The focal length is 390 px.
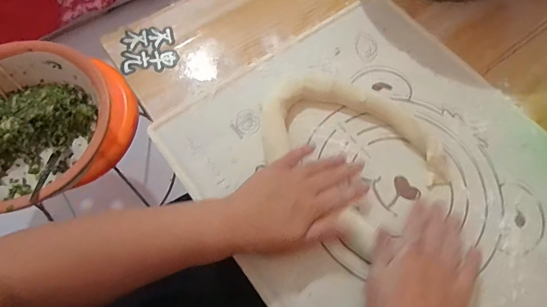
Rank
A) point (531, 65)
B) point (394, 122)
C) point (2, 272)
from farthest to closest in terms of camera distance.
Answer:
point (531, 65)
point (394, 122)
point (2, 272)

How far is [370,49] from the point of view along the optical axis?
54.3 centimetres

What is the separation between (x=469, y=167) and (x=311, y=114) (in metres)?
0.199

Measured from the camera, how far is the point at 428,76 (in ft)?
1.735

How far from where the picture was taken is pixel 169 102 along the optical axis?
49.0cm

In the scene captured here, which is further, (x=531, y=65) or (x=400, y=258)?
(x=531, y=65)

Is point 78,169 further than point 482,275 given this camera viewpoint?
Yes

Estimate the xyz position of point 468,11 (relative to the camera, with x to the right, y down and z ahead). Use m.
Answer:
(0.291, -0.214, 0.580)

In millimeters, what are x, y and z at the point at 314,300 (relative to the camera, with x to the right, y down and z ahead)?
(41, 147, 411)

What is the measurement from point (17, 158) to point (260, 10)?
49.3 centimetres

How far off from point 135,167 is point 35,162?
0.998 ft

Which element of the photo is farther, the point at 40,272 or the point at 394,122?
the point at 394,122

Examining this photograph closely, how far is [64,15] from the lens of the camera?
3.468 ft

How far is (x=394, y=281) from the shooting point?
0.380 meters

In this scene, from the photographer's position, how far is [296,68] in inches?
20.56

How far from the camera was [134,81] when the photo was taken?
50.5cm

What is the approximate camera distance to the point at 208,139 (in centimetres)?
47.6

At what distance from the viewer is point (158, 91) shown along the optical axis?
497 millimetres

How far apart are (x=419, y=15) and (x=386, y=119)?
0.655ft

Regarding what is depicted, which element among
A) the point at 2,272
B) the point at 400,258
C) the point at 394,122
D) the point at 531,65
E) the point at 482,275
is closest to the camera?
the point at 2,272

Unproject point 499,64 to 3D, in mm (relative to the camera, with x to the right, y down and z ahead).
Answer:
(315, -126, 547)

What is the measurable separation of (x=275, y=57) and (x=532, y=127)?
0.338 metres

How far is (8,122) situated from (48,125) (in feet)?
0.194
